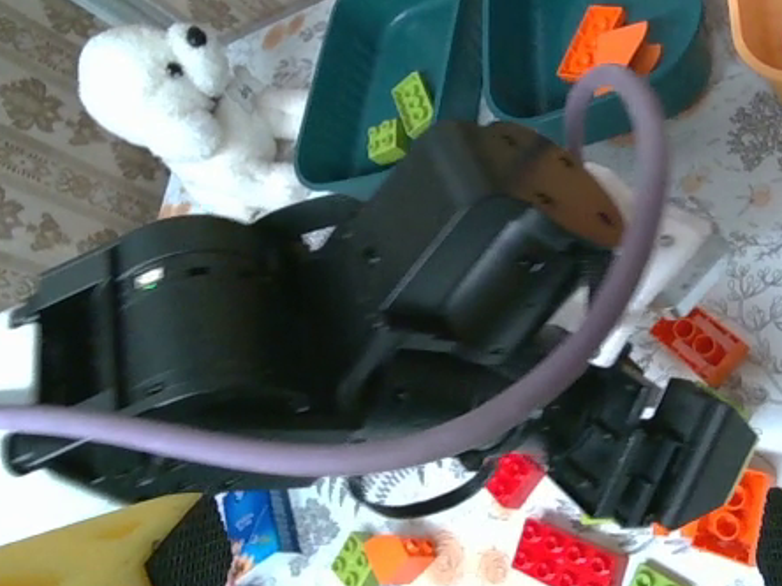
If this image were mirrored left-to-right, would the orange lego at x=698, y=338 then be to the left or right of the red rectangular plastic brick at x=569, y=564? left
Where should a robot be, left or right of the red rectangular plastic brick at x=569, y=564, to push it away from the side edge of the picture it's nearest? right
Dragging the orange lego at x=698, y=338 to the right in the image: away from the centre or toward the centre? away from the centre
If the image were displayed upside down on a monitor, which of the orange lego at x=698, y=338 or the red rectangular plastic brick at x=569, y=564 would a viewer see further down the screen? the orange lego
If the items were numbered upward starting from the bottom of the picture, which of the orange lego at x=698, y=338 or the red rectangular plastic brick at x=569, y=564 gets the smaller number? the red rectangular plastic brick
